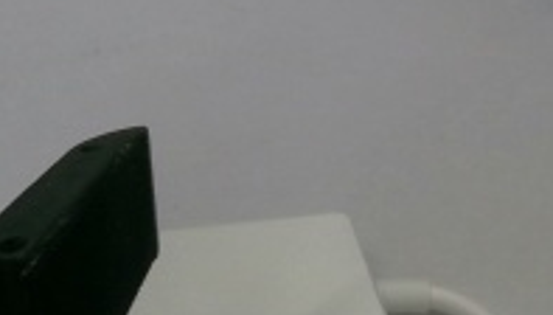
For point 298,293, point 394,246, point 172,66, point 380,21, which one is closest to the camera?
point 298,293

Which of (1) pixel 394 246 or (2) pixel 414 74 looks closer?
(1) pixel 394 246

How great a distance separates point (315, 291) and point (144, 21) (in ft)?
0.560

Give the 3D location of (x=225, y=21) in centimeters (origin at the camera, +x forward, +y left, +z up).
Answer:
(29.0, 2.4, 6.5)

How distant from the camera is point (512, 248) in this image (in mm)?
208

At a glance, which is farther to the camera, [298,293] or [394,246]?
[394,246]

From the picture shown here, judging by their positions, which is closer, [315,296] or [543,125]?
[315,296]

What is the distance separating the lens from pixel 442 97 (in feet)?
0.864

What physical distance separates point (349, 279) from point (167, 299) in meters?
0.048

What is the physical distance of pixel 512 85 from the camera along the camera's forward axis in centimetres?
27.5

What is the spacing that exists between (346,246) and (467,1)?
20.5 centimetres

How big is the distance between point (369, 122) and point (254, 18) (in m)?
0.086

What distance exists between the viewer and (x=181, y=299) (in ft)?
0.519

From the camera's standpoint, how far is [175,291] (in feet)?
0.524

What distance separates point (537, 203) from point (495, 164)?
23 mm

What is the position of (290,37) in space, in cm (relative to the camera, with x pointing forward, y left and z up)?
(28.5, -0.7, 5.6)

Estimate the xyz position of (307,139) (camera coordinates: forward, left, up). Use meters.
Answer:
(0.238, -0.012, 0.007)

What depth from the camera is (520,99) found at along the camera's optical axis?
26.7cm

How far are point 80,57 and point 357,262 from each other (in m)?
0.156

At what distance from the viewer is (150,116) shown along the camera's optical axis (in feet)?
0.783

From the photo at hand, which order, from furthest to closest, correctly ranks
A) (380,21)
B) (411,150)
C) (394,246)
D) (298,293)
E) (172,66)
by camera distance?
(380,21) > (172,66) > (411,150) > (394,246) > (298,293)

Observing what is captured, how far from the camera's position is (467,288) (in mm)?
195

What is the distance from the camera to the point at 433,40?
0.963 ft
